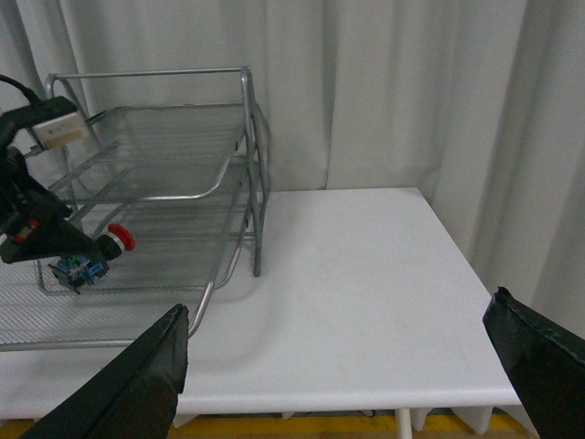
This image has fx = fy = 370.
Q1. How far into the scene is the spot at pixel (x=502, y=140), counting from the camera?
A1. The camera is 66.5 cm from the spot at pixel (x=502, y=140).

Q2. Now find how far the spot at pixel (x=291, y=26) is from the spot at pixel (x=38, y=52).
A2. It's about 41.6 cm.

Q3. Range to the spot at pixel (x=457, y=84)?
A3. It's about 61.8 cm away.

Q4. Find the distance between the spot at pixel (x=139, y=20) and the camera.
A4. Around 57.2 cm.

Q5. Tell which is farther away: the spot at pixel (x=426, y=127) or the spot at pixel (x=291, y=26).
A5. The more distant is the spot at pixel (x=426, y=127).

